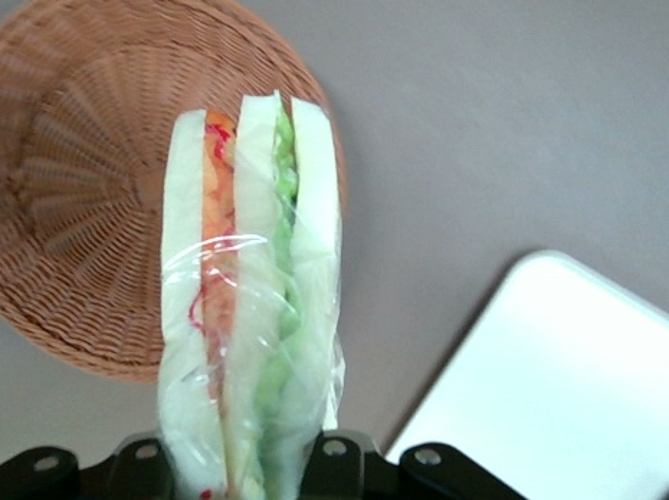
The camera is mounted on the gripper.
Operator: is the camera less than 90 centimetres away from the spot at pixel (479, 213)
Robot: yes
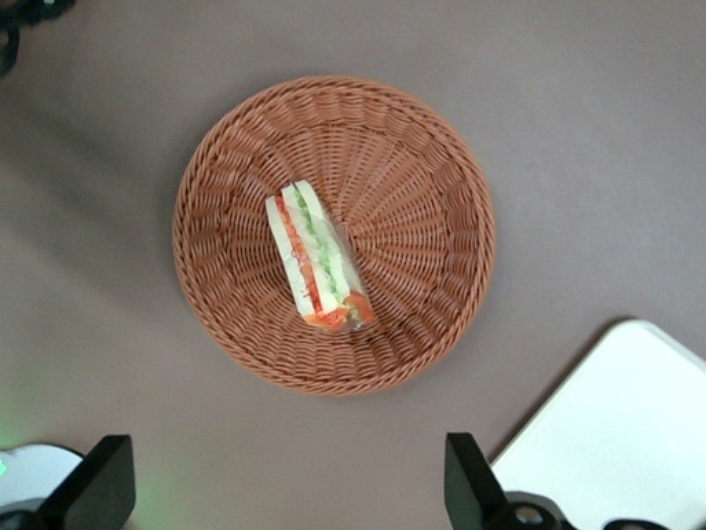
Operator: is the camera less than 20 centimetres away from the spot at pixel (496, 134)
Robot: no
